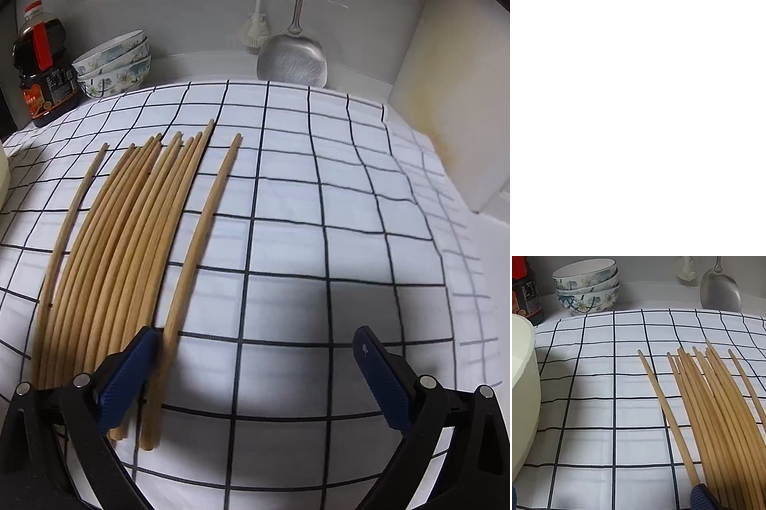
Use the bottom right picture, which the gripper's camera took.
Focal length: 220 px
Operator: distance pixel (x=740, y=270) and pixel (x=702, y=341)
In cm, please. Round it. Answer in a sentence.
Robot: The Euclidean distance from pixel (x=740, y=270) to pixel (x=702, y=341) measures 29 cm.
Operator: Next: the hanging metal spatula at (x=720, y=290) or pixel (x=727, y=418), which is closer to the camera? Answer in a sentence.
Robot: Of pixel (x=727, y=418) and the hanging metal spatula at (x=720, y=290), the one nearer the lens is pixel (x=727, y=418).
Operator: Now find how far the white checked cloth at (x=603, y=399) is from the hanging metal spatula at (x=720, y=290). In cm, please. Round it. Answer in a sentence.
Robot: The real-world distance between the hanging metal spatula at (x=720, y=290) and the white checked cloth at (x=603, y=399) is approximately 32 cm.
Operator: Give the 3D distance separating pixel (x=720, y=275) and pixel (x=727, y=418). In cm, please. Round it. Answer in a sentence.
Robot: The segment joining pixel (x=720, y=275) and pixel (x=727, y=418) has a length of 32 cm.
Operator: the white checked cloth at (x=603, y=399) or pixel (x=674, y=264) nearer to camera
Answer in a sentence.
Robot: The white checked cloth at (x=603, y=399) and pixel (x=674, y=264) differ in depth, and the closer of them is the white checked cloth at (x=603, y=399).
